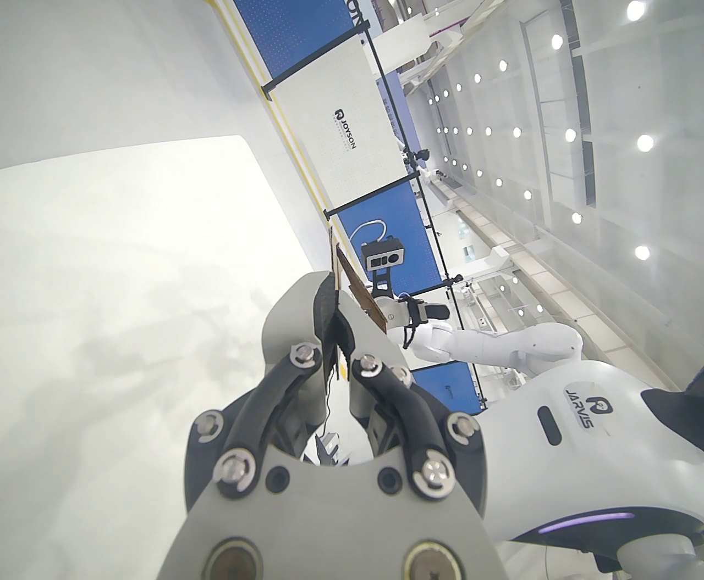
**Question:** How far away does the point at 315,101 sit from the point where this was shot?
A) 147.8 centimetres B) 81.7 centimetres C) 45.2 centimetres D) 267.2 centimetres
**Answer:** D

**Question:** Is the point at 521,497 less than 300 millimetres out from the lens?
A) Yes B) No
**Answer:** B

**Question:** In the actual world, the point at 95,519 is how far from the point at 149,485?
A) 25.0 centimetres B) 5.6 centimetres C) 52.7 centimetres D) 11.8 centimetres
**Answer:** B

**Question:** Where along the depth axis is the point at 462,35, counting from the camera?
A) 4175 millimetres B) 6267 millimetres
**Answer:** A

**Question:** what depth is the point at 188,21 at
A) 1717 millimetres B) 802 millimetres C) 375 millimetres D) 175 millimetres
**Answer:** A

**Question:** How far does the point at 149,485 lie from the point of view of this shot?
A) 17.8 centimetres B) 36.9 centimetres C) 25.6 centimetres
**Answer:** C

